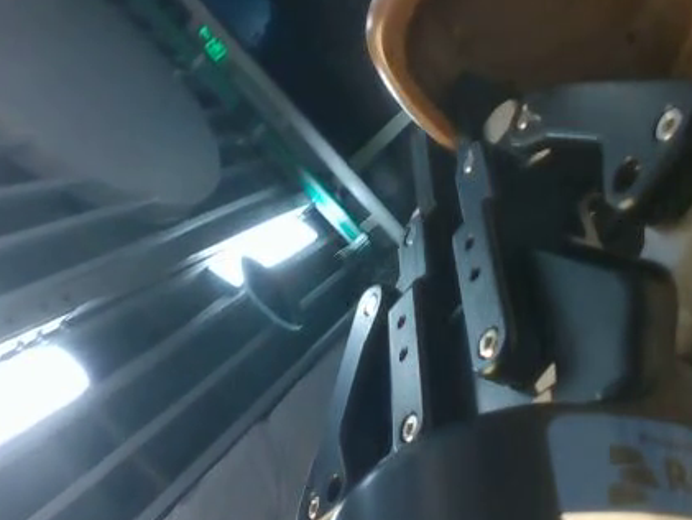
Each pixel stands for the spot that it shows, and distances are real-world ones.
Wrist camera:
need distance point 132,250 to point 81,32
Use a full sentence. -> The Euclidean distance from point 132,250 to point 81,32 measures 107 cm.
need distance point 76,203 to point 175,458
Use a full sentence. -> The Euclidean distance from point 76,203 to point 175,458 measures 91 cm.
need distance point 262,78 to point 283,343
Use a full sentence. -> The Euclidean distance from point 262,78 to point 283,343 measures 122 cm.
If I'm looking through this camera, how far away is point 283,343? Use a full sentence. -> Point 283,343 sits 364 cm from the camera.
